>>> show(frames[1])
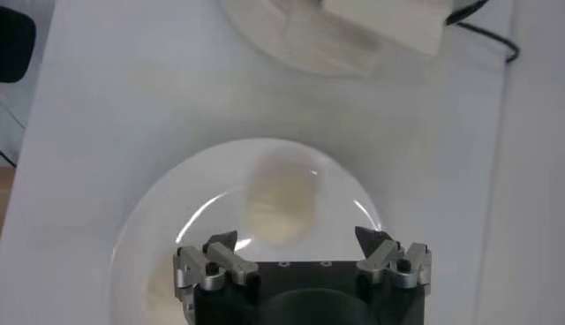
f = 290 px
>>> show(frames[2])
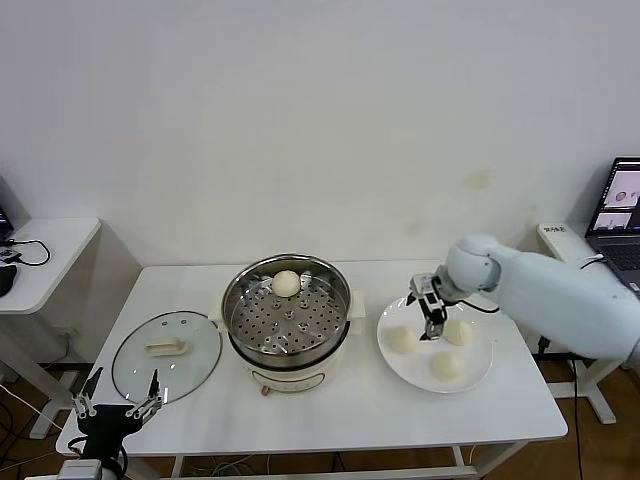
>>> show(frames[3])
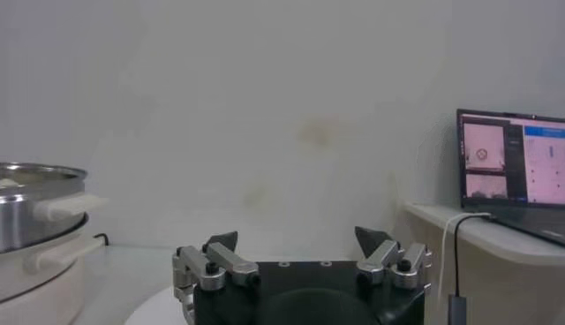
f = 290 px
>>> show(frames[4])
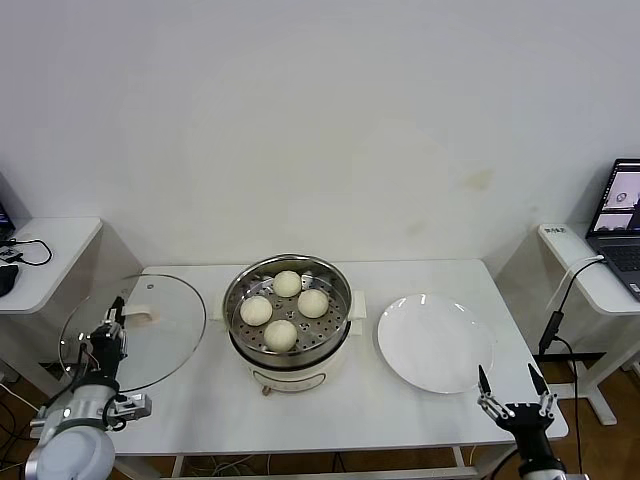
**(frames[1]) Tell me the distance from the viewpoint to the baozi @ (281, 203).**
13.4 inches

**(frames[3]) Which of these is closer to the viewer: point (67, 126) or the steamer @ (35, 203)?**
the steamer @ (35, 203)

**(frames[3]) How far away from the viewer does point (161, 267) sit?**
24.8 inches

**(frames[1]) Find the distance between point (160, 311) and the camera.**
11.9 inches

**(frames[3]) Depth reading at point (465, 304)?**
19.0 inches

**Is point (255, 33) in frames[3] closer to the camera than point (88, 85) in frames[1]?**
no

